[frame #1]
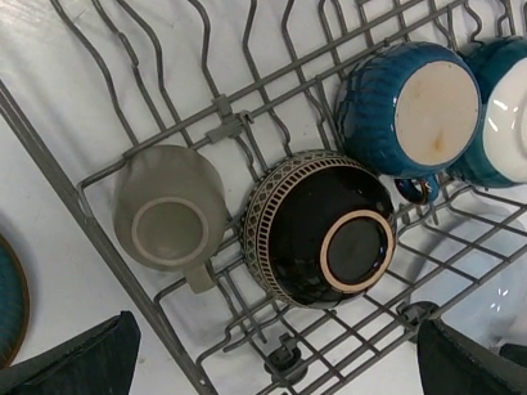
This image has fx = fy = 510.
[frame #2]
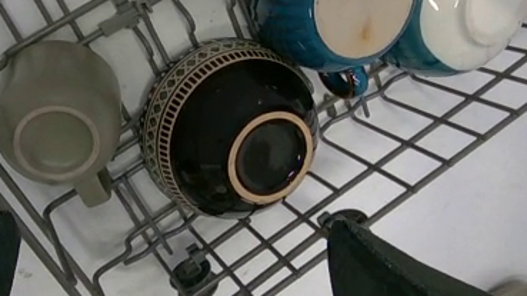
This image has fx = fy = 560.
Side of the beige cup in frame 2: left.
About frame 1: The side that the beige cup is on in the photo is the left.
